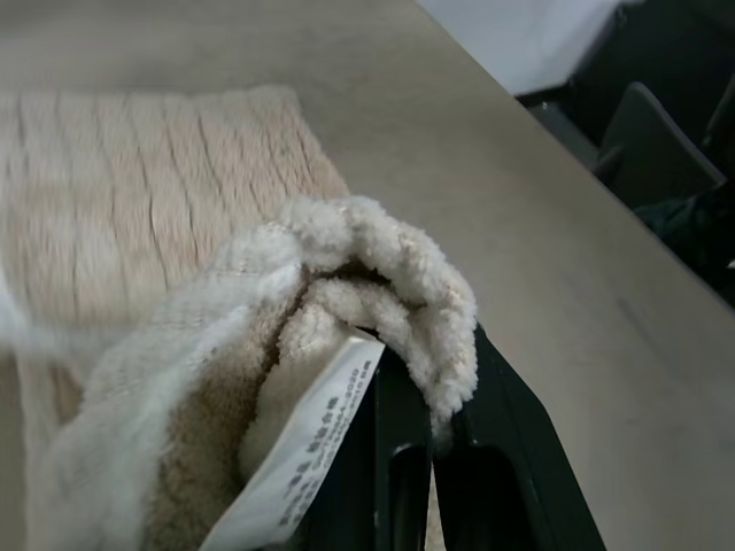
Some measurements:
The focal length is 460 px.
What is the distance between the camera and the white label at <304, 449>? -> 0.053 metres.
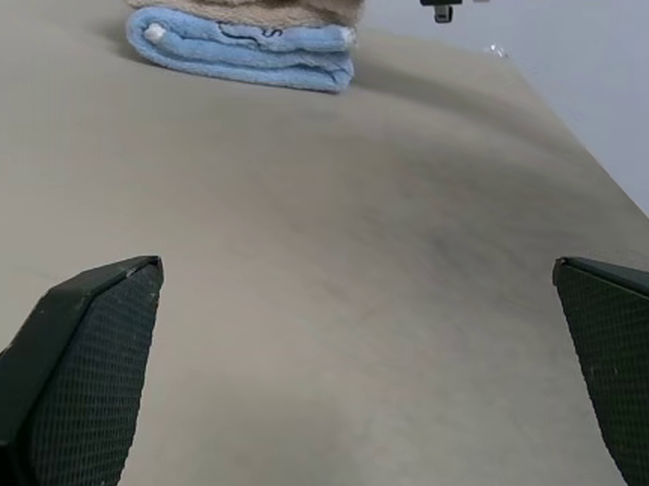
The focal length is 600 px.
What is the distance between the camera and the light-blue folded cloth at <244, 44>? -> 0.365 metres.
